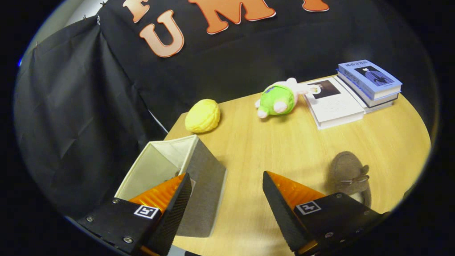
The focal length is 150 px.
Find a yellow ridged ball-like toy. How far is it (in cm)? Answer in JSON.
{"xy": [202, 116], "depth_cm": 57.4}
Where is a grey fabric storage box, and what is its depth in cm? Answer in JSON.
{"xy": [198, 179], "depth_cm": 27.6}
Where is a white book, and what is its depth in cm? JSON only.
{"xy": [334, 104], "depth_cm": 37.8}
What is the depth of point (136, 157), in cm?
85.3
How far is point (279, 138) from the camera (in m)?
0.426
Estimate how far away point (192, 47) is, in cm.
71.3
